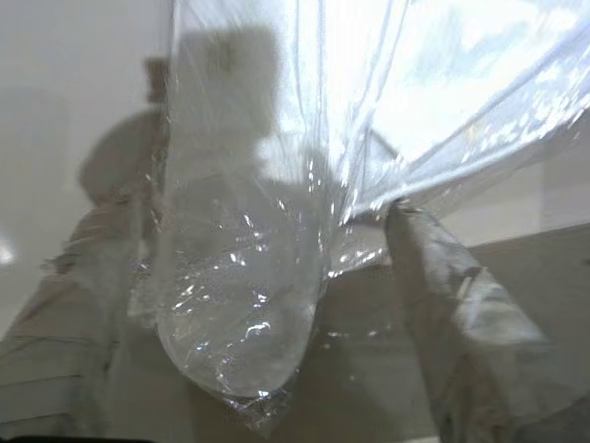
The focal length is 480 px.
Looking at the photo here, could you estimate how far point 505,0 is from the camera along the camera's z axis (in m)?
0.250

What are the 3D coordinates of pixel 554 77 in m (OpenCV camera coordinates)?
(0.132, -0.074, 0.269)

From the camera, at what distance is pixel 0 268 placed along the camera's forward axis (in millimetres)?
324

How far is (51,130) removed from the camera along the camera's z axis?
0.291 meters

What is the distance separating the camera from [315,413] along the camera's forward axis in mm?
240

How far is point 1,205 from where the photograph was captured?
0.306 meters

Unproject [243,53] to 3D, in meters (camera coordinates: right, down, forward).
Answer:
(-0.023, -0.075, 0.215)

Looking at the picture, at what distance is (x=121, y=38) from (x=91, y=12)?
0.022 m

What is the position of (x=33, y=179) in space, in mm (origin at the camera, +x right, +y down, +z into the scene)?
(-177, -29, 302)

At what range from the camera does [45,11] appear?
0.869ft

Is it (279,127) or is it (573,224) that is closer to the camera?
(279,127)

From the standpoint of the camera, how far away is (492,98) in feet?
0.877

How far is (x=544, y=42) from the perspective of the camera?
0.849 ft

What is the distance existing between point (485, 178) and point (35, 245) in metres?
0.316

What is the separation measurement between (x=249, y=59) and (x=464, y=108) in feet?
0.396

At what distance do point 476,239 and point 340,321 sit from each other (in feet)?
0.403

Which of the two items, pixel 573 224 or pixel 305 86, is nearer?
pixel 305 86

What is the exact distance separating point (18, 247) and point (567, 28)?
0.356 m

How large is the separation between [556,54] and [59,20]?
270 mm

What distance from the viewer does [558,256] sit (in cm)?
32.7

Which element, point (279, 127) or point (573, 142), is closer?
point (279, 127)
